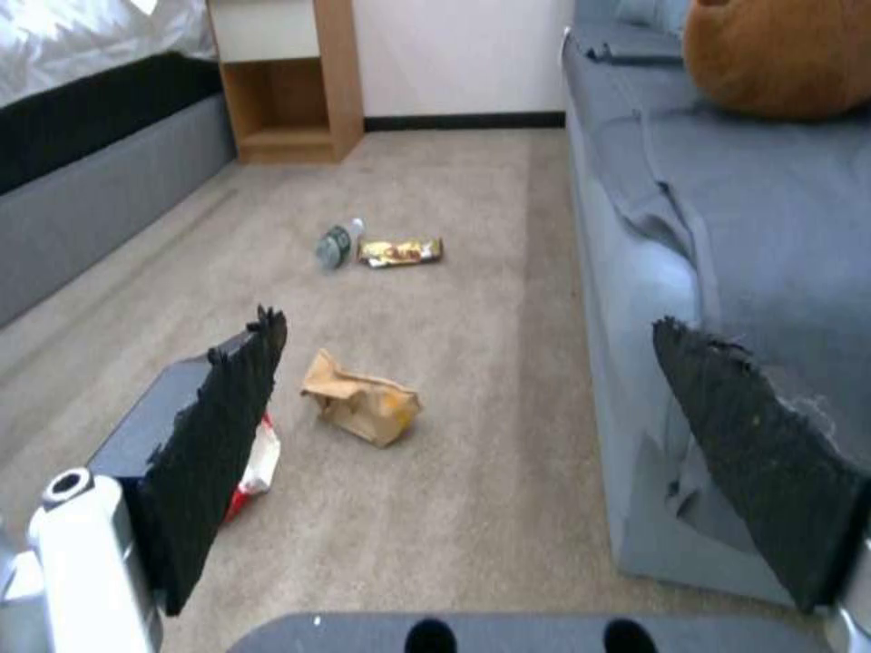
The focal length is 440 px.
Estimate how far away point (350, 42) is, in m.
1.689
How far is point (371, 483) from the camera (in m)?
0.632
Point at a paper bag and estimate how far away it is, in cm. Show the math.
Pixel: (360, 405)
Edge pixels: (305, 377), (411, 425)
Apparent size = √((411 − 305)² + (425 − 377)²) = 116 px
True size ≈ 17.5 cm
Depth = focal length × true size / apparent size = 440 × 17.5 / 116 = 66.4 cm
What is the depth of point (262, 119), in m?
1.785
